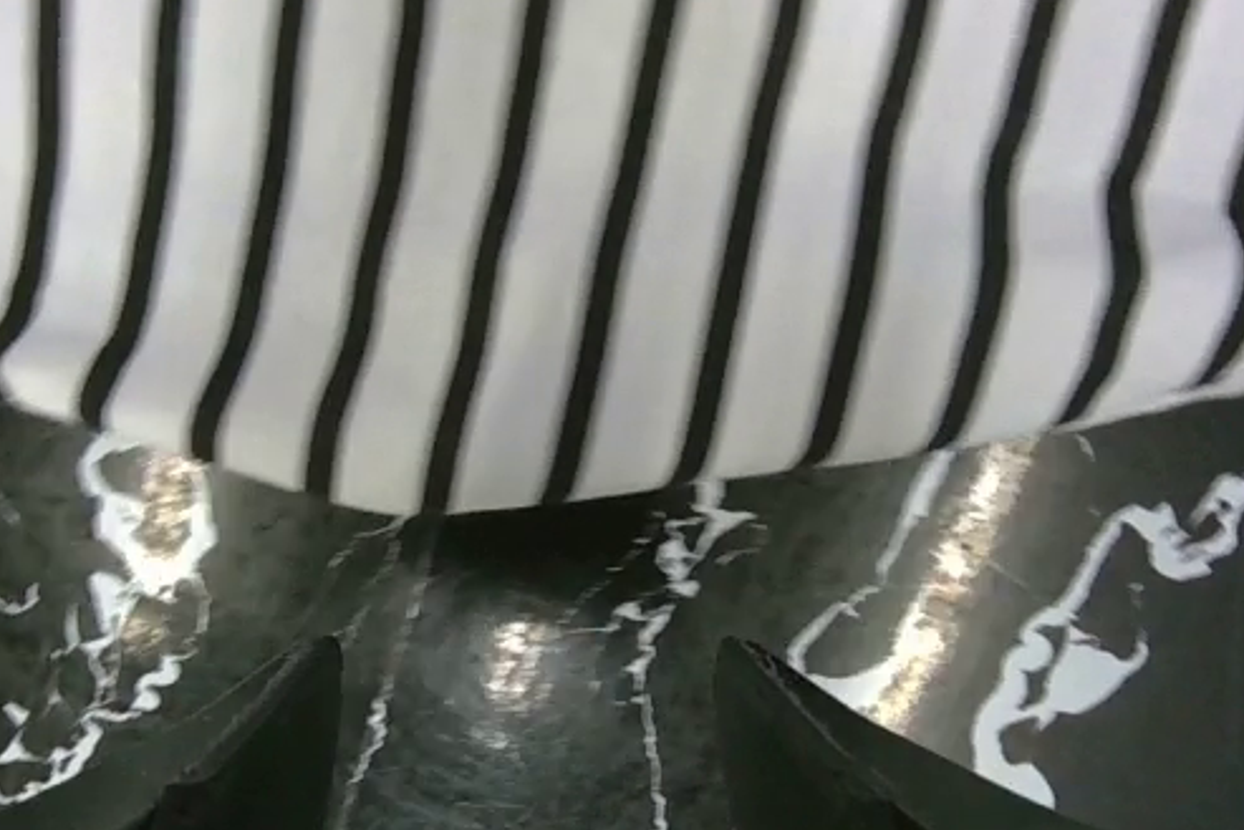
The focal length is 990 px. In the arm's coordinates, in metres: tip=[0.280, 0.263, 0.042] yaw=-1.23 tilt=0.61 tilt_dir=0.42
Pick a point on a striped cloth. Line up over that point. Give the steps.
Striped cloth: pixel (382, 213)
Going straight down, the gripper lands at: (535, 594)
Gap right in the image ≈ -0.024 m
Gap up in the image ≈ 0.066 m
Image right, in the arm's axes = (cos(yaw), sin(yaw)) = (cos(-1.23), sin(-1.23)) = (0.334, -0.942)
Image up, in the arm's axes = (-sin(yaw), cos(yaw)) = (0.942, 0.334)
Move = gap right * image right + gap up * image up = -0.024 * (0.334, -0.942) + 0.066 * (0.942, 0.334) = (0.054, 0.045) m
New position = tip + move = (0.280, 0.263) + (0.054, 0.045) = (0.334, 0.308) m
Length of the move = sqrt(0.054^2 + 0.045^2) = 0.070 m
Lined up to begin with (within 0.02 m)? 0.070 >= 0.02, so no
